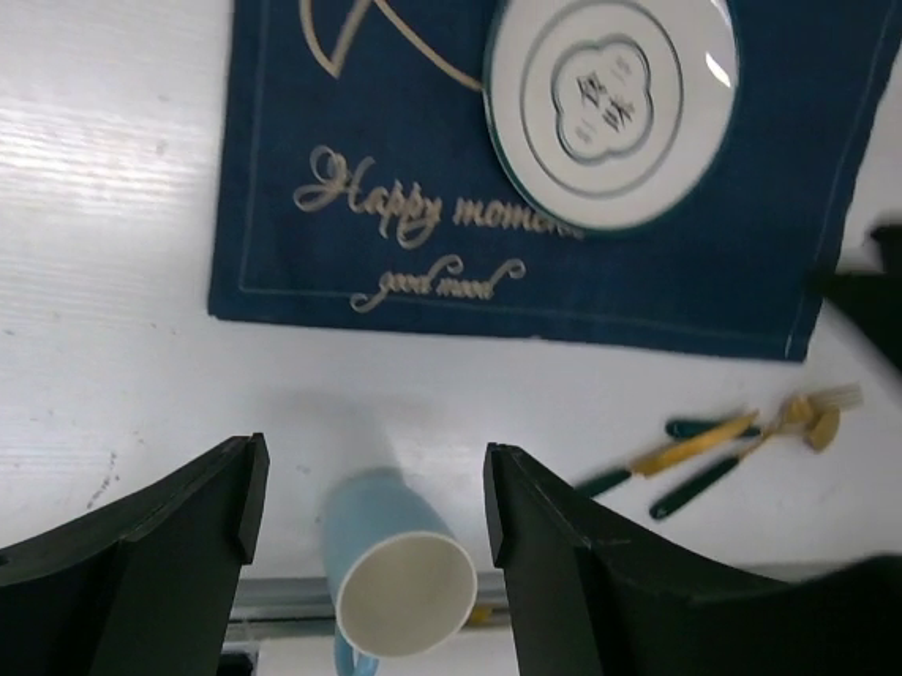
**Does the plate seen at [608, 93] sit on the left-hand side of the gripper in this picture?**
no

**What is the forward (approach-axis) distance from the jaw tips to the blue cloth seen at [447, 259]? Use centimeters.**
23.2

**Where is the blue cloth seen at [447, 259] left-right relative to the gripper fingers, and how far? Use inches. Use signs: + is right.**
1.4

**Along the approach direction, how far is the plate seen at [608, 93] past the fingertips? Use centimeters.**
31.2

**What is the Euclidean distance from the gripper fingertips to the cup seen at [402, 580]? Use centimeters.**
25.7

